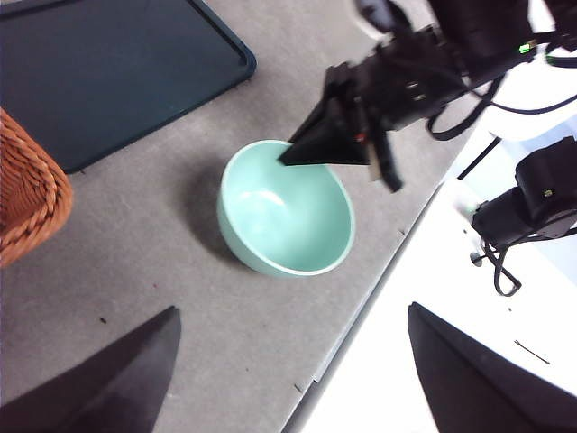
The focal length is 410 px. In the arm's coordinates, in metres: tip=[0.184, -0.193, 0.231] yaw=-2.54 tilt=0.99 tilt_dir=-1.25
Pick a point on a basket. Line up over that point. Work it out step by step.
Basket: pixel (27, 207)
Going straight down, the gripper lands at: (178, 412)
Gap right in the image ≈ -0.120 m
Gap up in the image ≈ 0.106 m
Image right, in the arm's axes = (cos(yaw), sin(yaw)) = (cos(-2.54), sin(-2.54)) = (-0.824, -0.566)
Image up, in the arm's axes = (-sin(yaw), cos(yaw)) = (0.566, -0.824)
Move = gap right · image right + gap up · image up = -0.120 · (-0.824, -0.566) + 0.106 · (0.566, -0.824) = (0.159, -0.019) m
Target = tip + move = (0.184, -0.193) + (0.159, -0.019) = (0.343, -0.212) m
Length of the move = √(0.159² + (-0.019)²) = 0.160 m
Lined up before the move (within 0.02 m)? 0.160 ≥ 0.02, so no
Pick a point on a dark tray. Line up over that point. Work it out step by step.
Dark tray: pixel (109, 73)
Going straight down, the gripper lands at: (178, 412)
Gap right in the image ≈ -0.109 m
Gap up in the image ≈ 0.277 m
Image right, in the arm's axes = (cos(yaw), sin(yaw)) = (cos(-2.54), sin(-2.54)) = (-0.824, -0.566)
Image up, in the arm's axes = (-sin(yaw), cos(yaw)) = (0.566, -0.824)
Move = gap right · image right + gap up · image up = -0.109 · (-0.824, -0.566) + 0.277 · (0.566, -0.824) = (0.247, -0.167) m
Target = tip + move = (0.184, -0.193) + (0.247, -0.167) = (0.431, -0.360) m
Length of the move = √(0.247² + (-0.167)²) = 0.298 m
Lined up before the move (within 0.02 m)? 0.298 ≥ 0.02, so no
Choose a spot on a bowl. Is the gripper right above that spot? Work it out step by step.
Bowl: pixel (284, 221)
Going straight down, the gripper lands at: (178, 412)
Gap right in the image ≈ 0.073 m
Gap up in the image ≈ 0.168 m
Image right, in the arm's axes = (cos(yaw), sin(yaw)) = (cos(-2.54), sin(-2.54)) = (-0.824, -0.566)
Image up, in the arm's axes = (-sin(yaw), cos(yaw)) = (0.566, -0.824)
Move = gap right · image right + gap up · image up = 0.073 · (-0.824, -0.566) + 0.168 · (0.566, -0.824) = (0.035, -0.180) m
Target = tip + move = (0.184, -0.193) + (0.035, -0.180) = (0.219, -0.373) m
Length of the move = √(0.035² + (-0.180)²) = 0.183 m
Lined up (within 0.02 m)? 0.183 ≥ 0.02, so no
